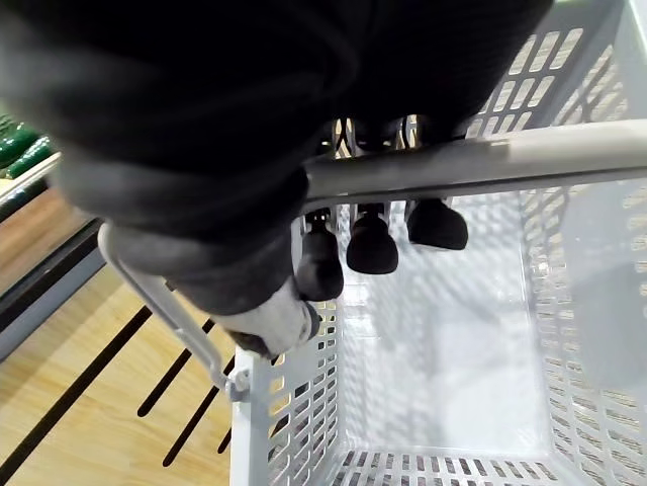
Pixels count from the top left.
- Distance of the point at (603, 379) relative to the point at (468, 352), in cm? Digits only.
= 11.1
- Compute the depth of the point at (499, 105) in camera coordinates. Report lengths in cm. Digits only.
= 23.6
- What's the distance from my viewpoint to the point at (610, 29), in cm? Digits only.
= 17.0
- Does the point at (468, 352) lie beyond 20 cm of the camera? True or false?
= True.
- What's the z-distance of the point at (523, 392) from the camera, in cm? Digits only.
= 28.6
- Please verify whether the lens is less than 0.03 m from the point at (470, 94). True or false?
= False.
